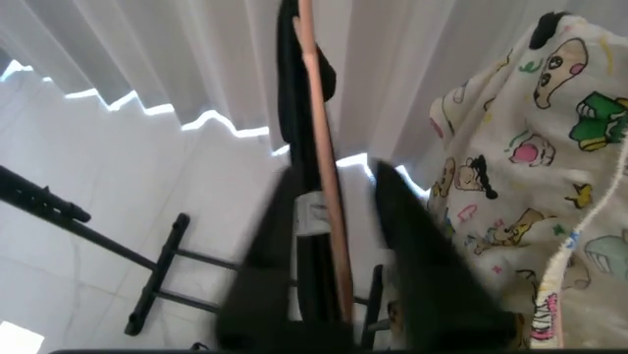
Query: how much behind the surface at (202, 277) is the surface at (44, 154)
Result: around 0.192 m
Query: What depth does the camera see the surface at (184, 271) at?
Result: around 1.112 m
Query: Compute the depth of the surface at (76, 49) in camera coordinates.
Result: around 1.153 m
